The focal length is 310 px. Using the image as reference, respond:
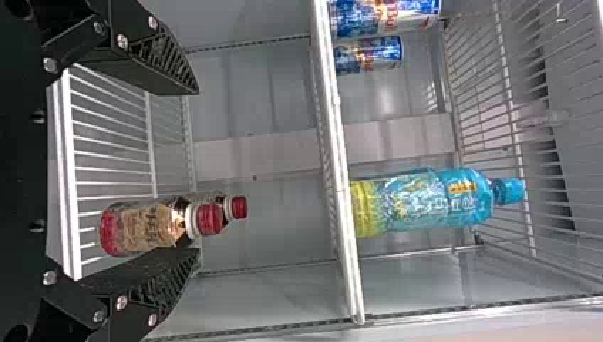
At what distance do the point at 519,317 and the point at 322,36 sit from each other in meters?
0.352

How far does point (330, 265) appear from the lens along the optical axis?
592mm

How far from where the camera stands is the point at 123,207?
0.361 m

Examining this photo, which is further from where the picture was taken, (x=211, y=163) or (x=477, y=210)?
(x=211, y=163)

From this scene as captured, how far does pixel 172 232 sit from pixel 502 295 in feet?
1.286

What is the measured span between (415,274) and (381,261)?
0.354 feet

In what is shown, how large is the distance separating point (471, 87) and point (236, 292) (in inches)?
21.56

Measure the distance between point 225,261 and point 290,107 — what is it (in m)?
0.362

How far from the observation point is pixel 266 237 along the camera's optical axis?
2.201ft

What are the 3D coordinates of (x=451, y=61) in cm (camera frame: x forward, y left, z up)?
(64.0, -30.2, 22.4)

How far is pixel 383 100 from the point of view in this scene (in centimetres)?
67.0

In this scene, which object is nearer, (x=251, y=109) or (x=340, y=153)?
(x=340, y=153)

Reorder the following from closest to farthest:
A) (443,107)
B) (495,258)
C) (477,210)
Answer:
(477,210)
(495,258)
(443,107)

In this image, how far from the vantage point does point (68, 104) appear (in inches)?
12.87

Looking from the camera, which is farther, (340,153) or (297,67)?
(297,67)

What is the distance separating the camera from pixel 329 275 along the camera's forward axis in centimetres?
53.2

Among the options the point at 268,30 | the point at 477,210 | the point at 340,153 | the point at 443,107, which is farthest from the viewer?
the point at 443,107

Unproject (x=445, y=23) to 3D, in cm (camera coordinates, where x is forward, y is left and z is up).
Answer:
(63.2, -28.7, 30.1)

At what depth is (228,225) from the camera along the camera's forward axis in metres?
0.671

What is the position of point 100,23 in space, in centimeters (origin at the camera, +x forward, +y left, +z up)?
(11.3, 7.6, 5.4)

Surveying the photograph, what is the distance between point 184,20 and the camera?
54.2 cm

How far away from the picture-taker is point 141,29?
13.1cm

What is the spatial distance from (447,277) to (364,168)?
10.73 inches
